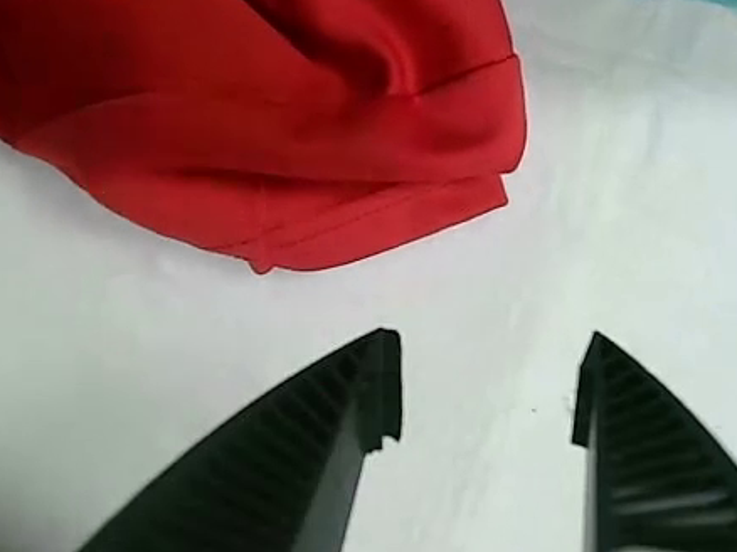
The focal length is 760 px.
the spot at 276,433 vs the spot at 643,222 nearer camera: The spot at 276,433.
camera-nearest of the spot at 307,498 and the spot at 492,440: The spot at 307,498.
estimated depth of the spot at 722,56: 20 cm.
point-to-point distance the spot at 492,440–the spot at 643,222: 8 cm.
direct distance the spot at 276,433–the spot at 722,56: 16 cm.
